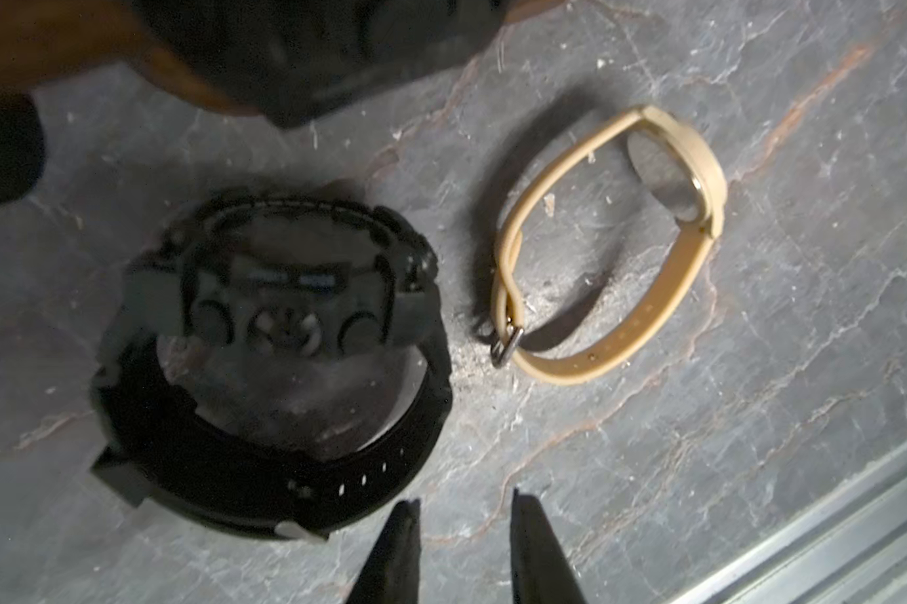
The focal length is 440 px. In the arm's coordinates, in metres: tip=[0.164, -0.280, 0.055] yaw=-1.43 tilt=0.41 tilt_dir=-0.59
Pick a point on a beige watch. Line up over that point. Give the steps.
Beige watch: pixel (612, 250)
Spot straight below the gripper: (423, 426)
Offset right in the image ~ 0.063 m
Offset up in the image ~ 0.050 m
Image right, in the arm's axes = (cos(yaw), sin(yaw)) = (cos(-1.43), sin(-1.43)) = (0.140, -0.990)
Image up, in the arm's axes = (-sin(yaw), cos(yaw)) = (0.990, 0.140)
Move = offset right * image right + offset up * image up = 0.063 * (0.140, -0.990) + 0.050 * (0.990, 0.140) = (0.058, -0.055) m
New position = tip + move = (0.164, -0.280) + (0.058, -0.055) = (0.222, -0.335) m
Length of the move = sqrt(0.058**2 + (-0.055)**2) = 0.080 m
Already lined up (within 0.02 m)? 0.080 >= 0.02, so no
